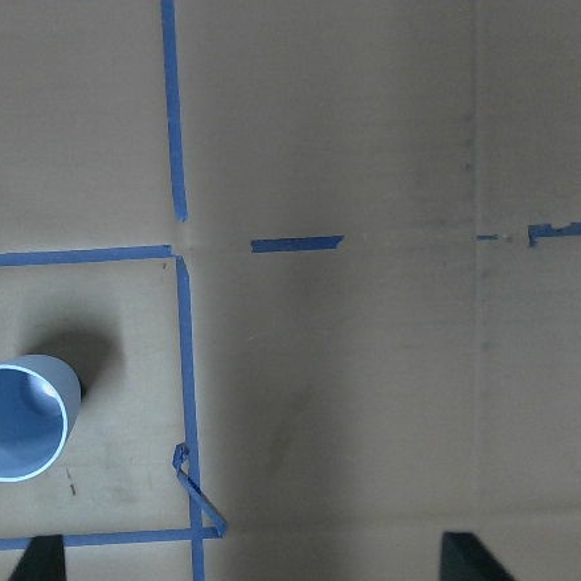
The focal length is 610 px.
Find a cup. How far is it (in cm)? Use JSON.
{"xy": [12, 410], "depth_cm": 48.7}
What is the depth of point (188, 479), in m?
0.51
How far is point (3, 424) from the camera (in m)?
0.47
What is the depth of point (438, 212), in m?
0.49
